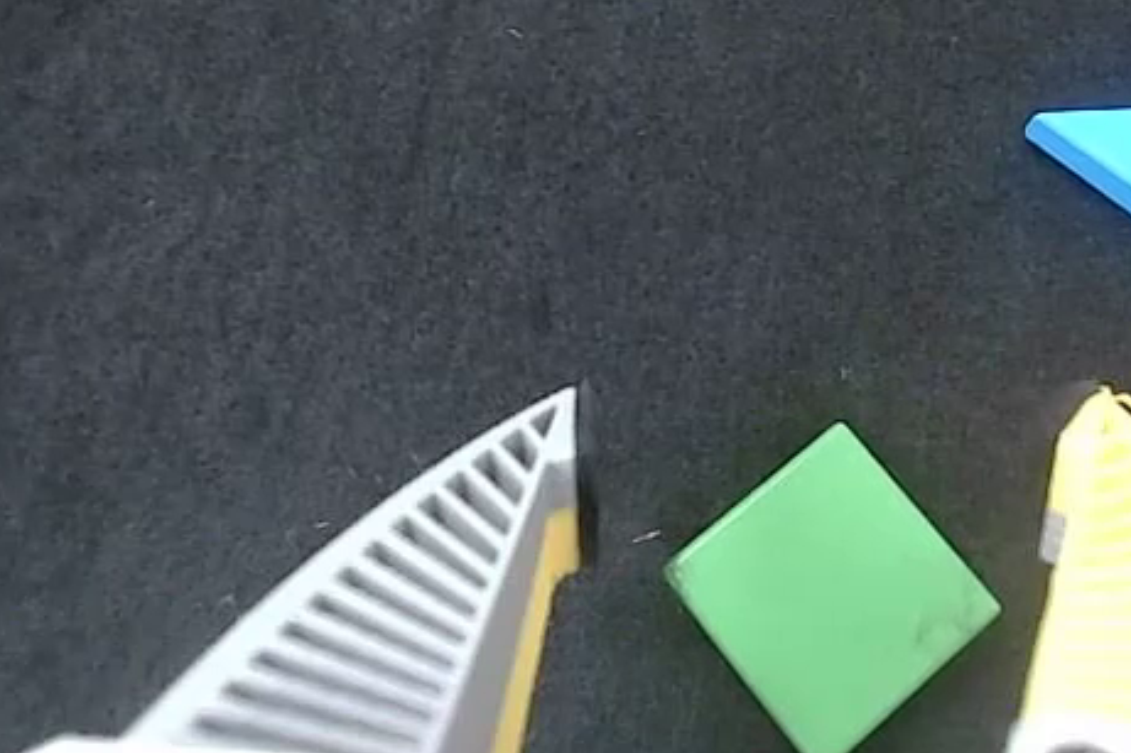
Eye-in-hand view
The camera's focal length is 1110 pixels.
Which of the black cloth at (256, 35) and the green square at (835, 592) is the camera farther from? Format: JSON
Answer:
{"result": "black cloth"}
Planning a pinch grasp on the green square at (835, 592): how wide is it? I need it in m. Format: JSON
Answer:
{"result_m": 0.04}
